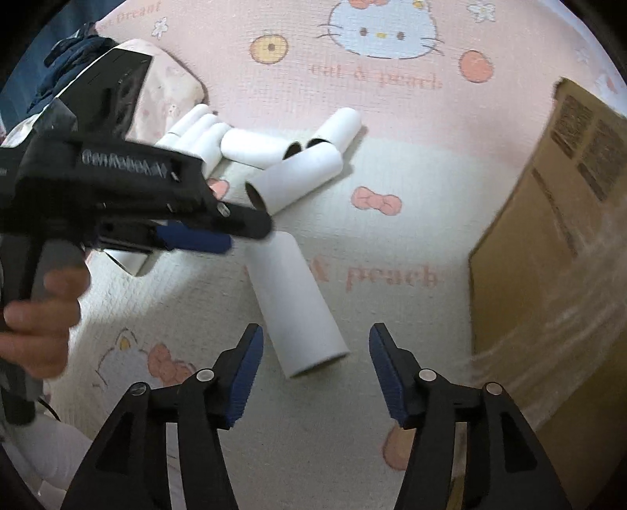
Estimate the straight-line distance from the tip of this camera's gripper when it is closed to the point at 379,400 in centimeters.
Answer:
6.5

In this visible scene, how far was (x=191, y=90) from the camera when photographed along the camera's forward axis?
0.300 metres

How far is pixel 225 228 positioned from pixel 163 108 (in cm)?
36.8

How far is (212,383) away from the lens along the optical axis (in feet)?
0.232

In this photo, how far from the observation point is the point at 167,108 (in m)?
0.293

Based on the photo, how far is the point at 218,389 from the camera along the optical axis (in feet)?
0.231

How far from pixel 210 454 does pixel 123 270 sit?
0.810 feet

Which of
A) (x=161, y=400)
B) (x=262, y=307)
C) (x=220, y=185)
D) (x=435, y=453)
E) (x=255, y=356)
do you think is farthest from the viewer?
(x=220, y=185)

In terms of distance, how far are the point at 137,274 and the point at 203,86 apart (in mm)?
347

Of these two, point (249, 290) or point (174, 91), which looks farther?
point (174, 91)

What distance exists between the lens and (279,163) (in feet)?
0.744

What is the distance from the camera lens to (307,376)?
0.147m

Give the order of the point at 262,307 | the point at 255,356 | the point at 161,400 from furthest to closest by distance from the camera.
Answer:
the point at 262,307 → the point at 255,356 → the point at 161,400

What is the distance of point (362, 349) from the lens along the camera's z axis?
0.155 metres

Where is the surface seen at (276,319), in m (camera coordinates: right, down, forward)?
(-0.023, 0.035, 0.151)

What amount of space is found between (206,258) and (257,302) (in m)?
0.064

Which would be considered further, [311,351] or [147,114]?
[147,114]

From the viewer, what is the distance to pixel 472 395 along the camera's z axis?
0.207 feet

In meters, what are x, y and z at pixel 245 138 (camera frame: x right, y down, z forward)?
(-0.082, -0.150, 0.252)

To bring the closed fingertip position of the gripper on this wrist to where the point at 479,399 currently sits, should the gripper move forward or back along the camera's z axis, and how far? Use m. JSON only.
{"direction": "back", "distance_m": 0.069}

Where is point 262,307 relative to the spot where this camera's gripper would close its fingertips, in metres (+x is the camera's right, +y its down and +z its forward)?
(-0.036, -0.007, 0.032)

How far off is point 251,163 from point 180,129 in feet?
0.529

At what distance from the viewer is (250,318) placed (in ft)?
0.513

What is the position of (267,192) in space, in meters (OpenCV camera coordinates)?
(-0.042, -0.065, 0.211)

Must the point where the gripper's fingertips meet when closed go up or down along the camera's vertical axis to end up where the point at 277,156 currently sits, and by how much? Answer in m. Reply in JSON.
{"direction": "up", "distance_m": 0.156}

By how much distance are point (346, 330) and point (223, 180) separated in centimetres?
21.3

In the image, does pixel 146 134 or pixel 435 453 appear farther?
pixel 146 134
